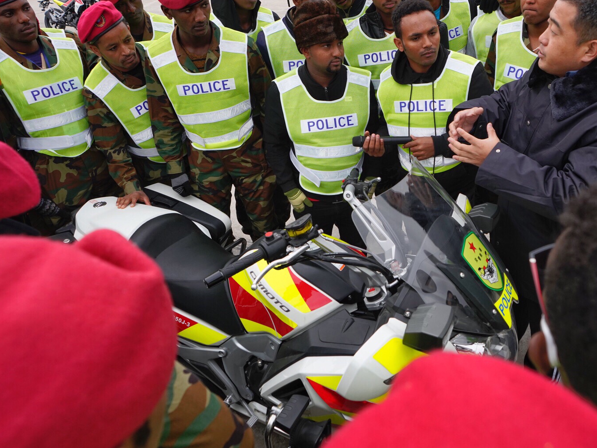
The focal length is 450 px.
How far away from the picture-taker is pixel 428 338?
1.47 meters

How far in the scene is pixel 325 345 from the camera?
1860 mm

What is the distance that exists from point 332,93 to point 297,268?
1.21 m

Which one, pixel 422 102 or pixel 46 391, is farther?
pixel 422 102

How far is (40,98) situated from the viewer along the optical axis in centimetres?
310

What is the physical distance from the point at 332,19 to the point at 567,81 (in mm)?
1418

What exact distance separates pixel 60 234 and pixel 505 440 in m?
2.90

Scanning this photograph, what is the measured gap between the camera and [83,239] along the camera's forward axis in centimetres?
74

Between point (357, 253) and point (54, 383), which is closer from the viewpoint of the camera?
point (54, 383)

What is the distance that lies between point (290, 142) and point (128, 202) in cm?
106

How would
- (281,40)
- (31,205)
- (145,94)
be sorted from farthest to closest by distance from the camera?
(281,40) → (145,94) → (31,205)

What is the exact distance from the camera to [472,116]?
76.4 inches

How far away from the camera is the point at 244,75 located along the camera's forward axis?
3121 mm

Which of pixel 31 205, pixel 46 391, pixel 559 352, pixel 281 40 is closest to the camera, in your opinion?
pixel 46 391

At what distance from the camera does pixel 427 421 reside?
1.50 feet

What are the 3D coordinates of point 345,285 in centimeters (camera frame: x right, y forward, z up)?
(22, 197, -27)

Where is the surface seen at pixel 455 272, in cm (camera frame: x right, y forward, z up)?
(61, 167, -19)

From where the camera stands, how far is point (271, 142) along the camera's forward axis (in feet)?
9.74

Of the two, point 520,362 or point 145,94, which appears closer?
point 520,362

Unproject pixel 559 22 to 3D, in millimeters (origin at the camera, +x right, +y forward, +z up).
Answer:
(1042, 1615, 805)

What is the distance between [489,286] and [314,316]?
2.42 feet

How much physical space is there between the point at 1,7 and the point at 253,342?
2.76m

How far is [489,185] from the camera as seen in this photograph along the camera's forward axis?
1752 mm
